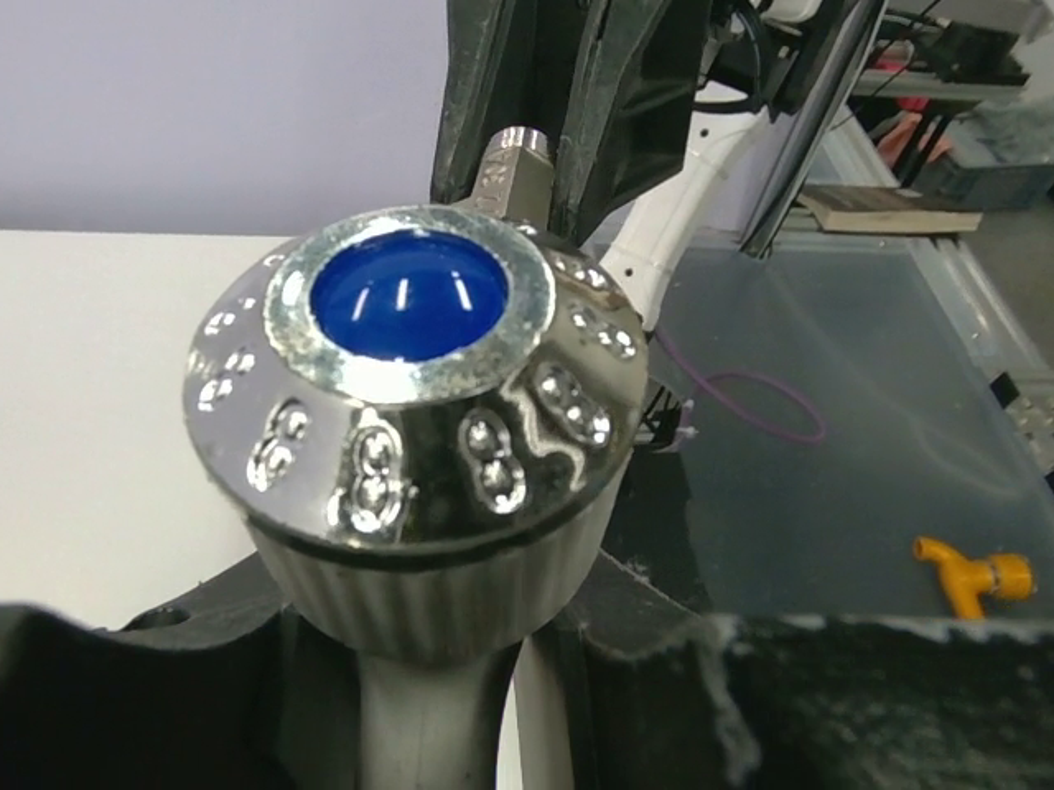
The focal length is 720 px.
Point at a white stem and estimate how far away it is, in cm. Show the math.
Position in the image: (440, 708)
Edges: (359, 721), (501, 717)
Span in pixels = sqrt((501 - 359)^2 + (721 - 717)^2) = 142 px
True span ≈ 1.8 cm
Depth = focal length * true span / span in pixels = 720 * 1.8 / 142 = 9.1 cm
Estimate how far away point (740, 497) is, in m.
0.669
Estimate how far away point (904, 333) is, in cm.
82.2
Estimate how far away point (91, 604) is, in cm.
56.6
